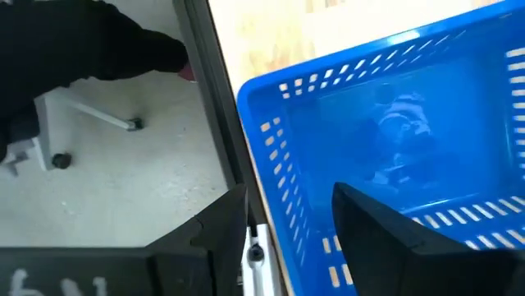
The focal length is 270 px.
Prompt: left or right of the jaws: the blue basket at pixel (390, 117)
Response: right

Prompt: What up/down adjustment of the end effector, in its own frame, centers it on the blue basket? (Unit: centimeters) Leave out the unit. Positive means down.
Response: -1.6

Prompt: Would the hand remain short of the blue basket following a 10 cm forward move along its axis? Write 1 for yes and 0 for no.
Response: 0

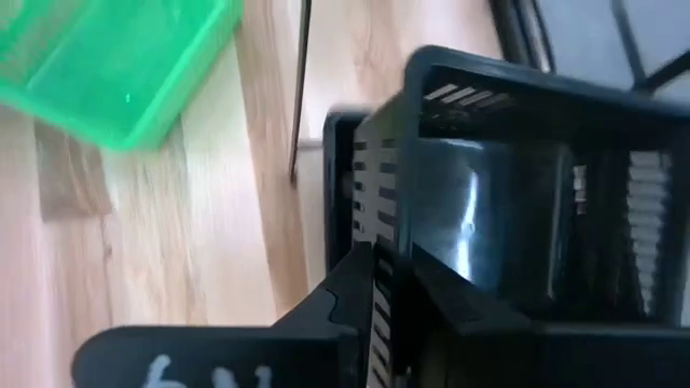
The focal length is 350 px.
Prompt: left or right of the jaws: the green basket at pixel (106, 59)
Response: left

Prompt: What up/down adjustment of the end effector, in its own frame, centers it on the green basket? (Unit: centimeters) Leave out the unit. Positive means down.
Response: -5.9

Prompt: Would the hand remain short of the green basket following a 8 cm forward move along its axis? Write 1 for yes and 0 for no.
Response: 1

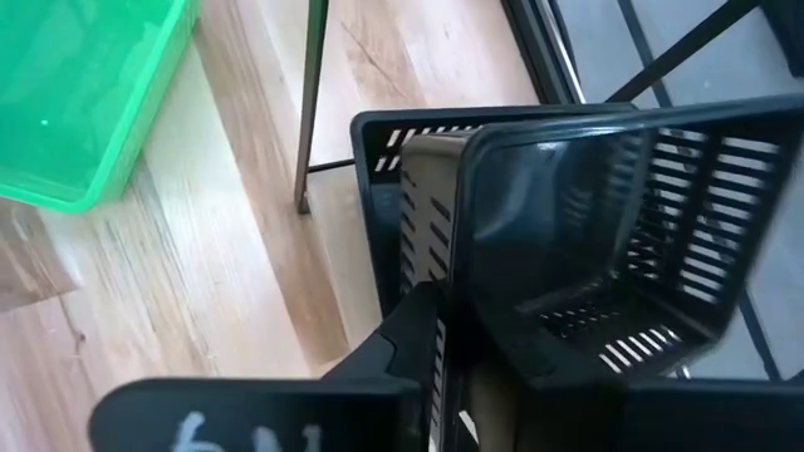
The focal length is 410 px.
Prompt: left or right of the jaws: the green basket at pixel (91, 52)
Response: left

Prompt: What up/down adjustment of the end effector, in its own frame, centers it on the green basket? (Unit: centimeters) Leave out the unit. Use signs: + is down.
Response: -6.8

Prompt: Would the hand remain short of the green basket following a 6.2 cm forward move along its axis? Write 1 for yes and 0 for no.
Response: 1

